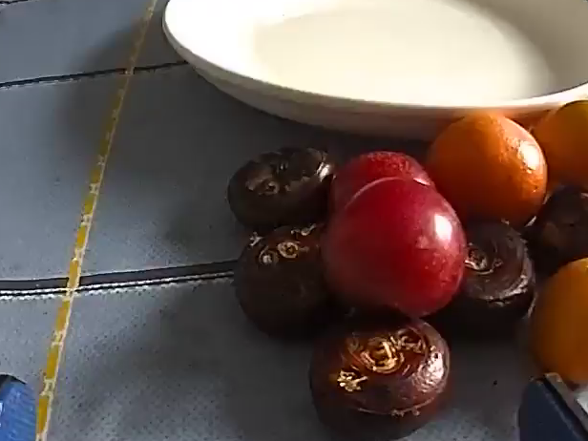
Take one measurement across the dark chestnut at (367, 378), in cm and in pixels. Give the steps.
True span ≈ 3.9 cm
Opposite edges: (310, 378), (449, 378)
Span in pixels = 449 − 310 = 139 px
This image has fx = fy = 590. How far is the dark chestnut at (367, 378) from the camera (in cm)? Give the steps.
Distance from the camera = focal length × true span ÷ span in pixels = 590 × 3.9 ÷ 139 = 16.6 cm
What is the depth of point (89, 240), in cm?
22.9
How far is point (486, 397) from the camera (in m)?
0.165
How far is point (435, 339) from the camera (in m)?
0.162
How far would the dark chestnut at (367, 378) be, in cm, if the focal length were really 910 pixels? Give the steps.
Distance from the camera = focal length × true span ÷ span in pixels = 910 × 3.9 ÷ 139 = 25.5 cm
